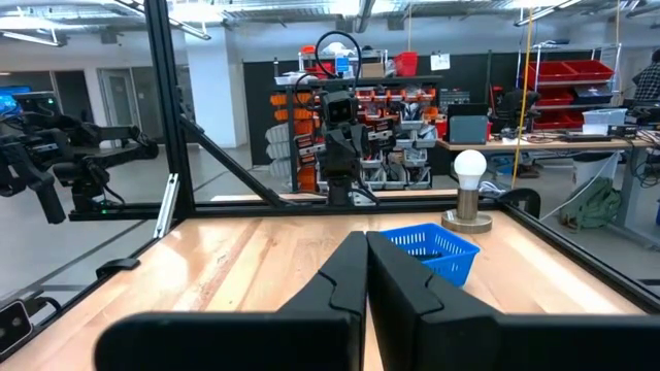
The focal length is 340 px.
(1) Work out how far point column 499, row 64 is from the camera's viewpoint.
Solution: ~3.63 m.
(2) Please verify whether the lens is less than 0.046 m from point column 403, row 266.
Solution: No.
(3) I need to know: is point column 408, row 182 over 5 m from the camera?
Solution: No.
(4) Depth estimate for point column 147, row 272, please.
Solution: ~0.52 m.
